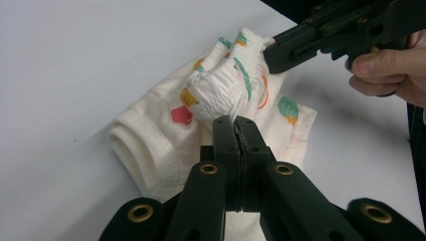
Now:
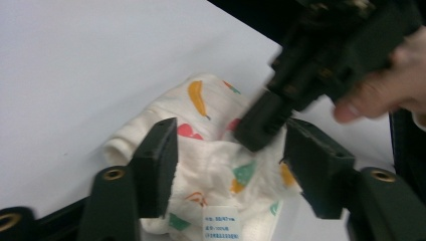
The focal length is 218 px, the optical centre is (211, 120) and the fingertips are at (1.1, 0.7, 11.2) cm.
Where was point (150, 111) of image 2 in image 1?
[152, 94]
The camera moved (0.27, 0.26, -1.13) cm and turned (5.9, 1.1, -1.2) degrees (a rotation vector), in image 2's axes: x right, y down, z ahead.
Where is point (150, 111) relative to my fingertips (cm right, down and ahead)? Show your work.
Match in image 1: (152, 94)
Lens distortion: small
Without the rotation = (152, 94) rotated by (-5.9, -1.1, 1.2) degrees = (148, 115)
Parallax in y = 115 - 111 = 4 px, too small to triangulate
Depth by eye ≈ 14.6 cm
Right of the camera = (x - centre x) · depth / focal length = (150 - 211) · 14.6 / 218 = -4.1 cm
Down from the camera = (y - centre y) · depth / focal length = (111 - 120) · 14.6 / 218 = -0.6 cm
Offset = (right, down, depth) - fingertips = (-4.1, -0.6, 14.6) - (1.1, 0.7, 11.2) = (-5.2, -1.3, 3.4) cm
Between the fingers? no
